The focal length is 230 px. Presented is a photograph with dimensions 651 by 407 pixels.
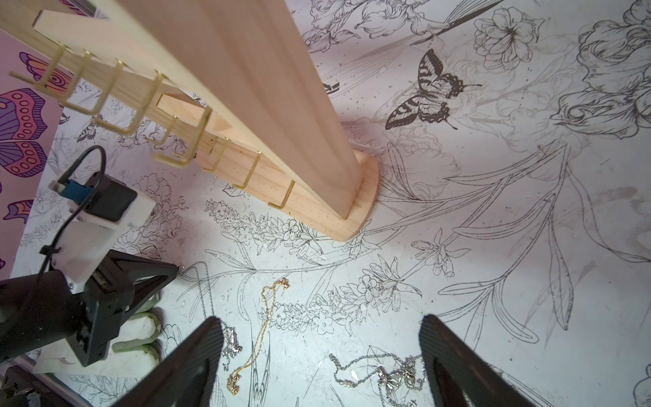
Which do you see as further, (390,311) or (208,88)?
(390,311)

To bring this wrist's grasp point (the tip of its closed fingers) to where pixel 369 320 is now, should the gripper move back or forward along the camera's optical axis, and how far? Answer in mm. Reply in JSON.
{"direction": "forward", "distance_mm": 121}

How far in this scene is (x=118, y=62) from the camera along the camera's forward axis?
0.134 meters

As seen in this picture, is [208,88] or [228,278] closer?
[208,88]

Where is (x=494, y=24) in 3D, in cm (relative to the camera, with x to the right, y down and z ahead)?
(17.3, -16.1, 22.6)

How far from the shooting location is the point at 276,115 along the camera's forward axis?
93mm

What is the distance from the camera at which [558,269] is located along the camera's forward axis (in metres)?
0.176

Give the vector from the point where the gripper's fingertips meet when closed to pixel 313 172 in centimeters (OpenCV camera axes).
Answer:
(-0.5, -6.5, 4.0)

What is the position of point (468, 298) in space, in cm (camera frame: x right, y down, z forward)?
(12.5, 7.8, 19.3)

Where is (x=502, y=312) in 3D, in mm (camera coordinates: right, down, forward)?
(146, 84, 183)

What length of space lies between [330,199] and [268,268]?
0.134 meters

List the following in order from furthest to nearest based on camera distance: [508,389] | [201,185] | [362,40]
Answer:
1. [201,185]
2. [362,40]
3. [508,389]

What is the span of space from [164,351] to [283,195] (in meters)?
0.244

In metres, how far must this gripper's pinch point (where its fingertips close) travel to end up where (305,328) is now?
0.158

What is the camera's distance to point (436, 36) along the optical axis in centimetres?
24.4

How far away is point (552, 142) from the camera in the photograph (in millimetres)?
192

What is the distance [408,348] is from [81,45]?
1.008 feet

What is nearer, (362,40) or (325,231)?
(325,231)

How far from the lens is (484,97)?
0.712 feet

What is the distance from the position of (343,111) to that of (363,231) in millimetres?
131

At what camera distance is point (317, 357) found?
0.740ft

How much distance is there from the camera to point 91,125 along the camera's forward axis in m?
0.458

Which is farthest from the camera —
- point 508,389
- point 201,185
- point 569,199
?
point 201,185

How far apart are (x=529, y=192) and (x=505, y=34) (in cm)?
14.7

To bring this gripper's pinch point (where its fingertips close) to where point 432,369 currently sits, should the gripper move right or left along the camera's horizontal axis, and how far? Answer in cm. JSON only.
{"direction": "right", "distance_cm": 4.2}

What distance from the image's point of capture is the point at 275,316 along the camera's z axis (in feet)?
0.815

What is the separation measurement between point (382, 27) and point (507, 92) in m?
0.150
